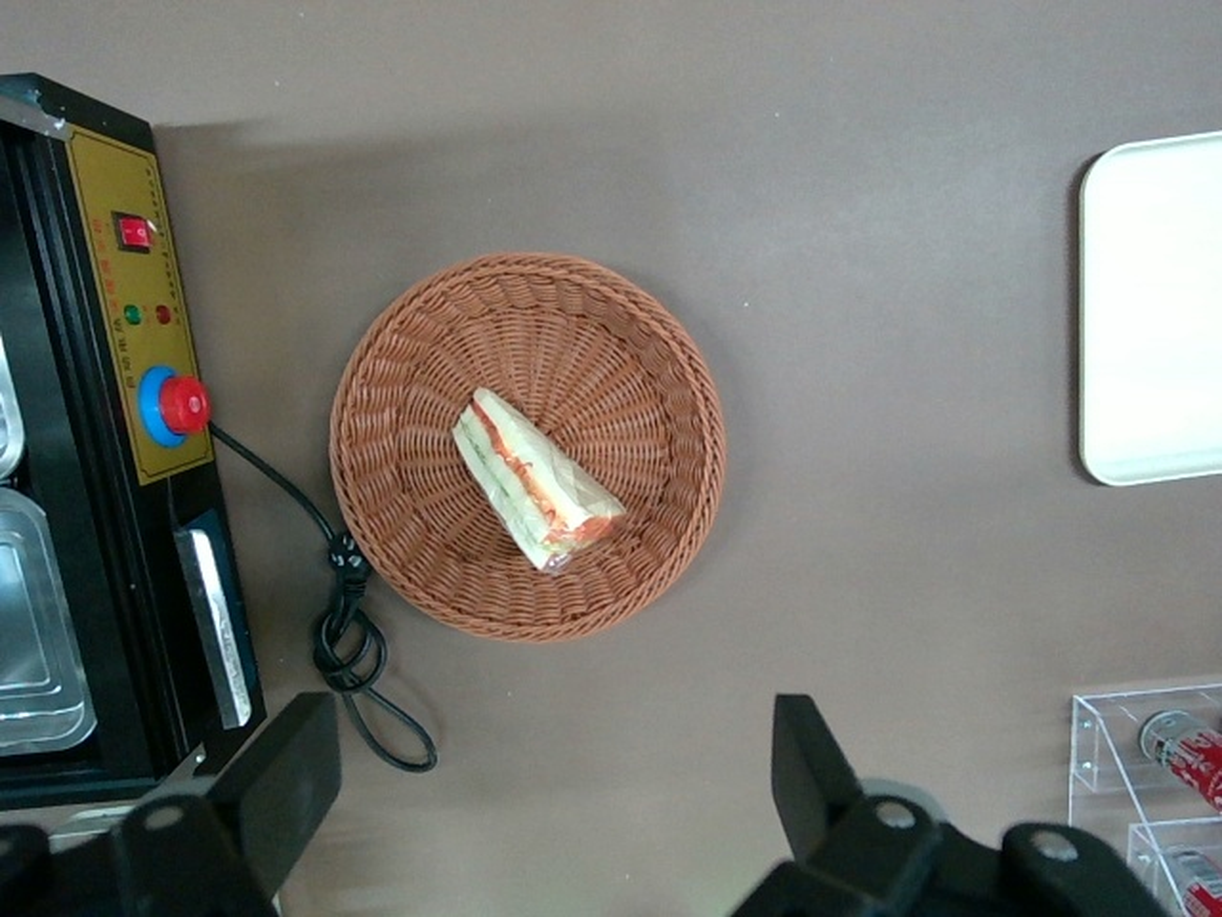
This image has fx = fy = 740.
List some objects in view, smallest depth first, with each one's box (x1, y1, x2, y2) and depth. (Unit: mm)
- black machine: [0, 75, 265, 808], 480 mm
- wrapped sandwich: [453, 388, 624, 571], 497 mm
- white tray: [1081, 132, 1222, 485], 567 mm
- brown wicker basket: [330, 254, 726, 642], 573 mm
- clear acrylic rack: [1069, 684, 1222, 917], 671 mm

